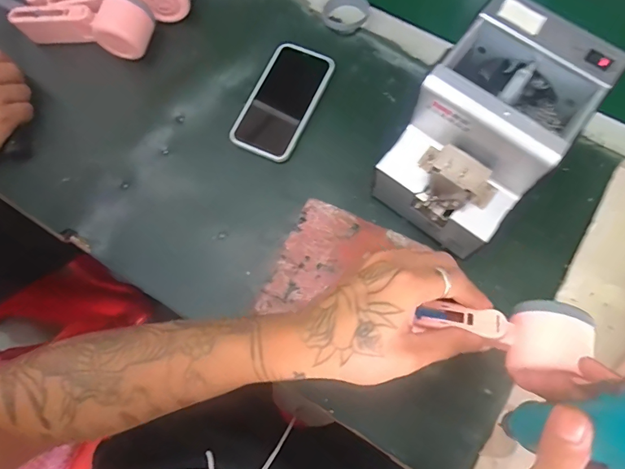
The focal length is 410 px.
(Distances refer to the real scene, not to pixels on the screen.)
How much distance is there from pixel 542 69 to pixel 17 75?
53.8 cm

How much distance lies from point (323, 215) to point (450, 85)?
16.7cm

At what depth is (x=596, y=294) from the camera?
1.341 ft

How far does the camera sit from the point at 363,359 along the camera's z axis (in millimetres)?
276

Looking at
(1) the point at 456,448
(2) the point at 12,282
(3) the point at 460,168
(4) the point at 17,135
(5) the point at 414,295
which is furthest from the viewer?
(2) the point at 12,282

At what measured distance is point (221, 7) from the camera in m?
0.521

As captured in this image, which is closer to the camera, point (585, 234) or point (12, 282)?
point (585, 234)

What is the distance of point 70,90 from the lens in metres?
0.493

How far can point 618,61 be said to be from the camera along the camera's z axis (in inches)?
12.39

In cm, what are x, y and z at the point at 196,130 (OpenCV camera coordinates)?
(-13.4, -12.1, 48.5)

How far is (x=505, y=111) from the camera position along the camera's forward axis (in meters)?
0.315

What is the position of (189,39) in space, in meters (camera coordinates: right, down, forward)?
(-0.149, -0.237, 0.507)

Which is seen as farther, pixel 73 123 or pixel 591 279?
pixel 73 123

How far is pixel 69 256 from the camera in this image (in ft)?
2.437

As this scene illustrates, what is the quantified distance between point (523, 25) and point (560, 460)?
322 mm

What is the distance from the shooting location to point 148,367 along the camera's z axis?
303 millimetres

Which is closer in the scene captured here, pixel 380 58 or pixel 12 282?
pixel 380 58

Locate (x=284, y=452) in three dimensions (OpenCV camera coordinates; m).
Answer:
(-0.034, 0.271, 0.512)

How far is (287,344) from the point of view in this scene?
28.8cm

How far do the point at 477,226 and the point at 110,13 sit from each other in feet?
1.556

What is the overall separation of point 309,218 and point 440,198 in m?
0.129

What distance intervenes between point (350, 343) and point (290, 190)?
24.4cm

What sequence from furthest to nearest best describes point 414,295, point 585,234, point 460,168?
point 585,234 > point 460,168 > point 414,295
